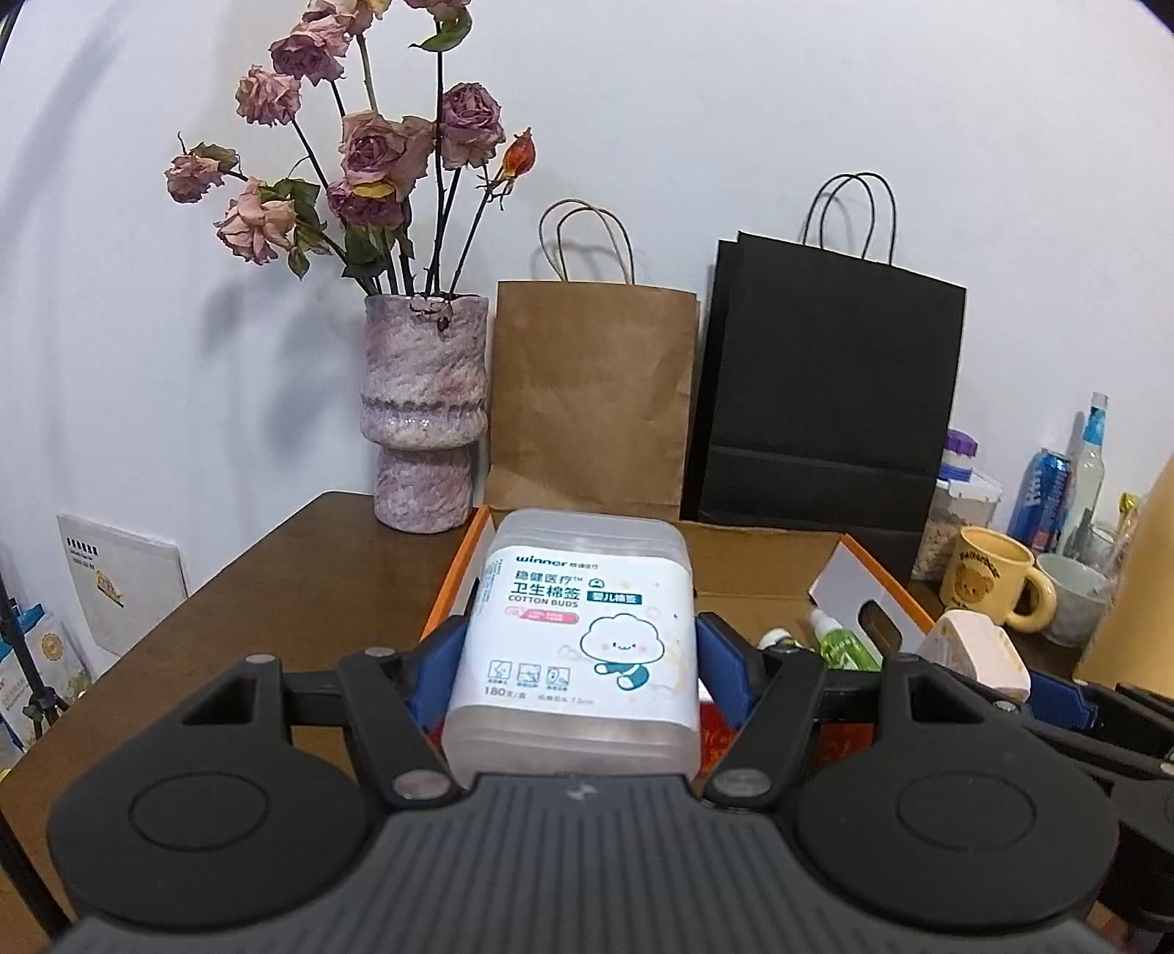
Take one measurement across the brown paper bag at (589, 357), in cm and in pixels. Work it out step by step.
Real size ≈ 21.2 cm
Opposite edges: (493, 350), (693, 365)
Size in the image = sqrt((693 - 493)^2 + (365 - 350)^2) = 201 px
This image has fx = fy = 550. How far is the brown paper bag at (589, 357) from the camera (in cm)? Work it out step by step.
Depth = focal length * real size / size in the image = 550 * 21.2 / 201 = 58.0 cm
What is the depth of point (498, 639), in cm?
11.4
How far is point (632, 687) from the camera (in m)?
0.105
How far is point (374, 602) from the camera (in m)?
0.434
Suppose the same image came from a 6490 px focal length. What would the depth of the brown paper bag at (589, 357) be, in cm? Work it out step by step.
Depth = focal length * real size / size in the image = 6490 * 21.2 / 201 = 684.5 cm
